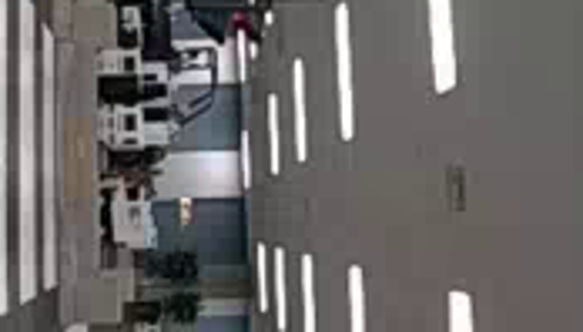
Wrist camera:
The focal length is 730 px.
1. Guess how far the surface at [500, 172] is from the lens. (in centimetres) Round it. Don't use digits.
Three hundred eighty-five centimetres
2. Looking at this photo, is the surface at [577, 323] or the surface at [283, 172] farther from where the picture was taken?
The surface at [283, 172]
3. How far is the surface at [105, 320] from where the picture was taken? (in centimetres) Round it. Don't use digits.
Six hundred forty-three centimetres
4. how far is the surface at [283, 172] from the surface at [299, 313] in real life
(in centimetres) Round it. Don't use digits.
One hundred ninety-six centimetres
